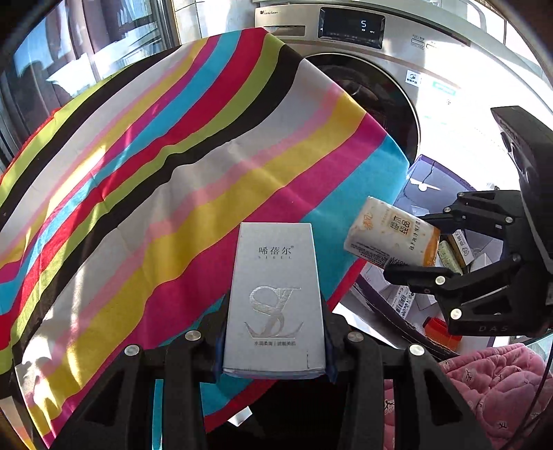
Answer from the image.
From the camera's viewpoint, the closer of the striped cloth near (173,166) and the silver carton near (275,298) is the silver carton.
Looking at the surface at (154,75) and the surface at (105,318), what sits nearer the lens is the surface at (105,318).
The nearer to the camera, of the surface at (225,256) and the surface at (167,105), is the surface at (225,256).
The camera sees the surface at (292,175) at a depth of 10.3 inches.
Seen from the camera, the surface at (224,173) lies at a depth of 10.6 inches.
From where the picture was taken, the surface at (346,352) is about 2.9 inches away.
